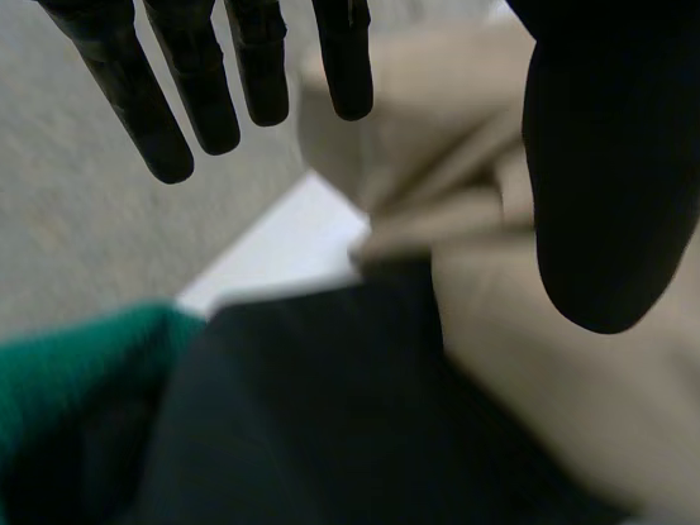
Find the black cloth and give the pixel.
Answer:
(323,430)

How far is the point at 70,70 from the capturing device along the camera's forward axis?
1.632 ft

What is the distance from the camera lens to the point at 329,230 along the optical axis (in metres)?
0.450

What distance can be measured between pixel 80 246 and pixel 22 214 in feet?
0.204

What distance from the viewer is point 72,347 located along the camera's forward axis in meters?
0.177

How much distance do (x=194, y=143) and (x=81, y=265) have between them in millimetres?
182

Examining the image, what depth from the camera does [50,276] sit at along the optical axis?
20.70 inches

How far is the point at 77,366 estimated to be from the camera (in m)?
0.174

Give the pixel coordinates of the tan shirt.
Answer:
[651, 392]

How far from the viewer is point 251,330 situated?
0.199 meters

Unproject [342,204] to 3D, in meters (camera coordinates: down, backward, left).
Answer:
(-0.056, -0.479, 0.007)

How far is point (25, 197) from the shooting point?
1.647 ft

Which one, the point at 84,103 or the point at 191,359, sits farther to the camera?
the point at 84,103

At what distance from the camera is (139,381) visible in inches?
7.97

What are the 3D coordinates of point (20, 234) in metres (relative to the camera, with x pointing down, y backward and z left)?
(-0.029, -0.506, 0.339)

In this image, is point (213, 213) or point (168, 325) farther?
point (213, 213)

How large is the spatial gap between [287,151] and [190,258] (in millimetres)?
177

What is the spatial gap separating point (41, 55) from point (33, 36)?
0.018m

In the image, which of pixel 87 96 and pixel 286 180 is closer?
pixel 87 96
